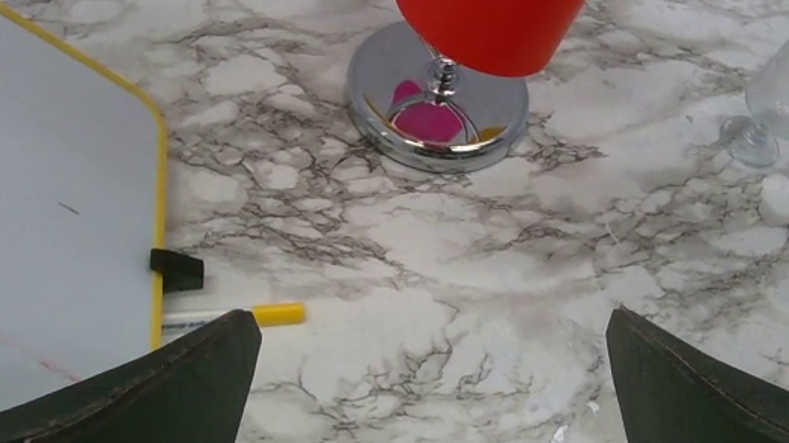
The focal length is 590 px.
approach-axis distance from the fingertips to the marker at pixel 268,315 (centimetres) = 11.8
